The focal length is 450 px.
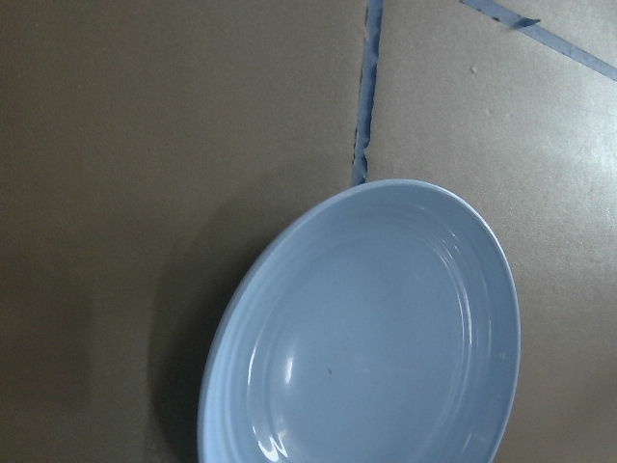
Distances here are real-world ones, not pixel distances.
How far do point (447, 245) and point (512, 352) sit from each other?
8.2 centimetres

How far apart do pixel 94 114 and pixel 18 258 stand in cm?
5.8

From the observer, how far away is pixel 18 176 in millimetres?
155

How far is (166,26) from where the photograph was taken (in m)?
0.178

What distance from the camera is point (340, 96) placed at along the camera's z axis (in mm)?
223

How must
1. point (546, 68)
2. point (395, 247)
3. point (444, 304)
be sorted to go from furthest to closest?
point (546, 68) → point (444, 304) → point (395, 247)

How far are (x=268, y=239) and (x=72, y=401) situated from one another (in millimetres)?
100

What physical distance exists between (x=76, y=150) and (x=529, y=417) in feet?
1.124

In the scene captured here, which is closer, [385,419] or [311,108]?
[311,108]

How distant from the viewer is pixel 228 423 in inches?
7.39

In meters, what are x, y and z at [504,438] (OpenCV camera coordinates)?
(0.139, 0.145, 0.317)

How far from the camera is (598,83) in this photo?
350 millimetres

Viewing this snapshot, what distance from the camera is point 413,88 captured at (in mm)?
249

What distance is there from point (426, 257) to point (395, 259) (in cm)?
2.2

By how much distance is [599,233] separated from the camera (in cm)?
36.7

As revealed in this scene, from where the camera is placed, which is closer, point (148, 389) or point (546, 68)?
point (148, 389)

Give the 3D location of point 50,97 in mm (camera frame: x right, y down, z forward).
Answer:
(-91, -48, 158)

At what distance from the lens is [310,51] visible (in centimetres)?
21.3

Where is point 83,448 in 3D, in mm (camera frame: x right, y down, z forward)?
(-86, 82, 171)

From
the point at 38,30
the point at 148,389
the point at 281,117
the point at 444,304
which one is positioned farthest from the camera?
the point at 444,304

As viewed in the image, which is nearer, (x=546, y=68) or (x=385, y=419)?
(x=385, y=419)

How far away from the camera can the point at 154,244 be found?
7.11 inches

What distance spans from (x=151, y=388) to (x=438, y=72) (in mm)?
221
